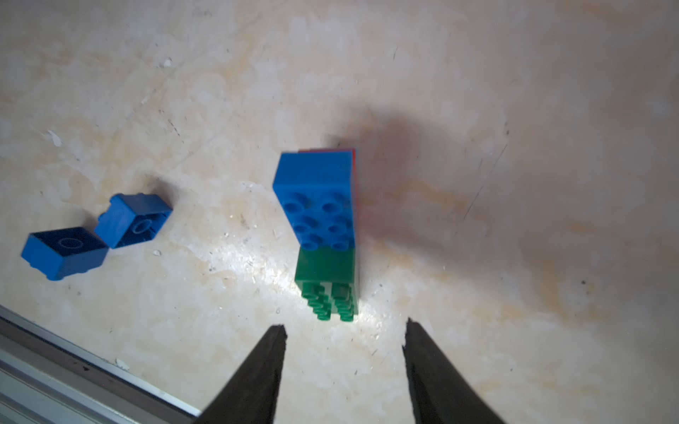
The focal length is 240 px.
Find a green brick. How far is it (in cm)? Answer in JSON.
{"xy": [326, 280], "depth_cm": 12.1}
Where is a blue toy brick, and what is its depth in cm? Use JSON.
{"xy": [64, 252], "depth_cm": 17.7}
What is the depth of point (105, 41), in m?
0.193
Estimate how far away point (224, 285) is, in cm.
19.5
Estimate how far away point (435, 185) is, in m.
0.173
